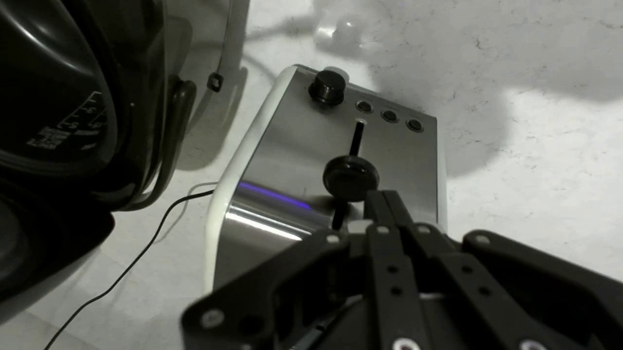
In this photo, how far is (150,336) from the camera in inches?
32.62

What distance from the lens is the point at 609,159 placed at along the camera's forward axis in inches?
12.97

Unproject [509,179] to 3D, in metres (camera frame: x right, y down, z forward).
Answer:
(0.203, 0.003, 0.372)

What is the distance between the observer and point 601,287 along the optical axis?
3.79 inches

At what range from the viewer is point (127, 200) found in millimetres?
284

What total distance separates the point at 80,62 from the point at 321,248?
32.0 cm

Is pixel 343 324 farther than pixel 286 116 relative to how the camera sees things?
No

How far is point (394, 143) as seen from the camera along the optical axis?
27.4cm

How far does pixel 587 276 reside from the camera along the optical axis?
0.10m

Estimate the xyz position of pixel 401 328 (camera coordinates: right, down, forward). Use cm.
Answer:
(1.8, 3.2, 7.4)

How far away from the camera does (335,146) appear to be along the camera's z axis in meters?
0.26

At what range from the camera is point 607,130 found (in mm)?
311

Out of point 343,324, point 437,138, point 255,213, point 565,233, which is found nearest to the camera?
point 343,324

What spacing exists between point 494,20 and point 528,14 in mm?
23

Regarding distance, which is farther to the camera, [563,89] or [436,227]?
[563,89]

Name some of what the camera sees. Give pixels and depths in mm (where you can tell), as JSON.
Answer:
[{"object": "black cord", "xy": [161, 223]}, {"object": "round black knob", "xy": [351, 178], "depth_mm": 202}]

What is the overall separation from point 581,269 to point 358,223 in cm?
7.1

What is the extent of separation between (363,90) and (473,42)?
0.10 meters
